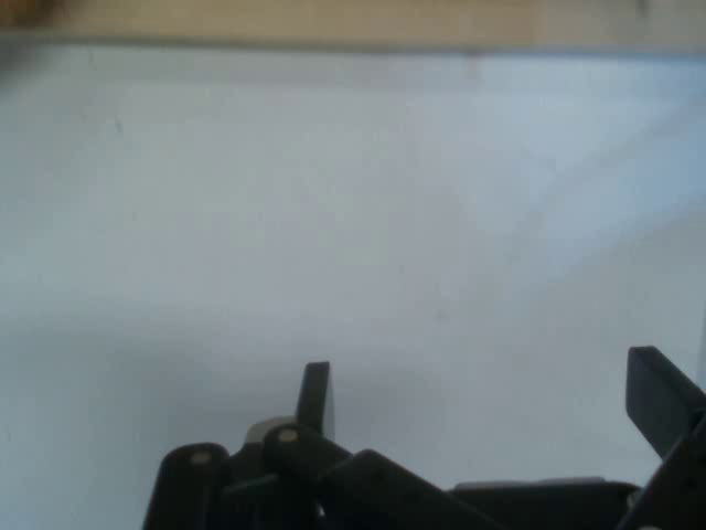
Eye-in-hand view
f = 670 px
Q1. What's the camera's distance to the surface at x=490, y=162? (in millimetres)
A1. roughly 364 millimetres

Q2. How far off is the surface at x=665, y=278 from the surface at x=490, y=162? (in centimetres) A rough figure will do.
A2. roughly 12 centimetres

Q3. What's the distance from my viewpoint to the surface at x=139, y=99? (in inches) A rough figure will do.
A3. roughly 14 inches

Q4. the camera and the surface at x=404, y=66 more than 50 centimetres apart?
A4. no

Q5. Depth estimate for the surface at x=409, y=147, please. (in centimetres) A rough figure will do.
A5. roughly 36 centimetres

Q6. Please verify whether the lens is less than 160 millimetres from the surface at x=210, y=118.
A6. no

